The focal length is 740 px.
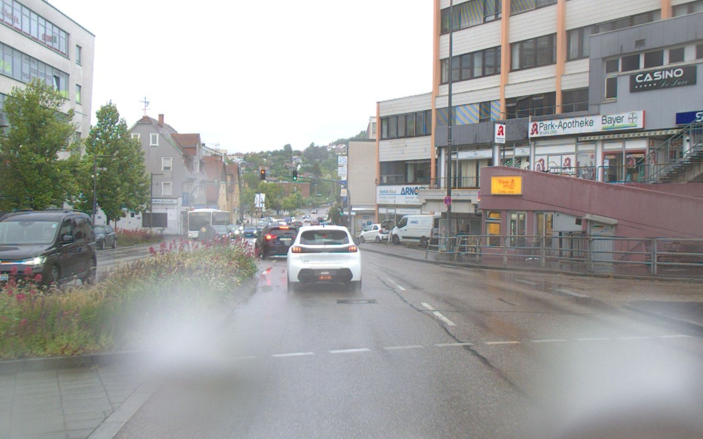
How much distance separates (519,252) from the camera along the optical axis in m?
29.3

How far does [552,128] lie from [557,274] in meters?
19.8

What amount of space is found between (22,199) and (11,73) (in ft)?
35.3

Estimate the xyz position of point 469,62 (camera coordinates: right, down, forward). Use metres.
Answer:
(9.52, -12.12, 59.55)

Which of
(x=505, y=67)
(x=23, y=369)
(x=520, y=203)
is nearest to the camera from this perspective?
(x=23, y=369)

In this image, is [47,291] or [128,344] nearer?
[128,344]

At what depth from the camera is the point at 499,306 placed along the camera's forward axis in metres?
14.1

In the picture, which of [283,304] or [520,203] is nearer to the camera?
[283,304]

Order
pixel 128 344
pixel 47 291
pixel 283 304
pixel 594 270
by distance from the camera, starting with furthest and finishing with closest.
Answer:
1. pixel 594 270
2. pixel 283 304
3. pixel 47 291
4. pixel 128 344

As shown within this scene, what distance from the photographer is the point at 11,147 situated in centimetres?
5122

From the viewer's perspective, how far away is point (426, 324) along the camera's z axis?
11.5m

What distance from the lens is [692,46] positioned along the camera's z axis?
34.3 meters

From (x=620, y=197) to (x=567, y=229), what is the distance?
2.62m

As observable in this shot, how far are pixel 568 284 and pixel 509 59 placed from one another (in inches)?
1398

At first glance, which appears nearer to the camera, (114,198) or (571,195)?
(571,195)

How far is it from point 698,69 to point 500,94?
19341mm

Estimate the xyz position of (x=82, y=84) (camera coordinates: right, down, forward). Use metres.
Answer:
(-25.74, -12.35, 71.15)

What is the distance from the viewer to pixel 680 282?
19.3m

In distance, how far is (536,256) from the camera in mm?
23942

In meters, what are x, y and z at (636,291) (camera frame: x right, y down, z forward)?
(6.62, 1.60, 17.13)

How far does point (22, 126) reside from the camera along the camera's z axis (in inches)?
1971

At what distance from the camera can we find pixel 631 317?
12.8 meters

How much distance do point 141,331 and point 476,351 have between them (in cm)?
399
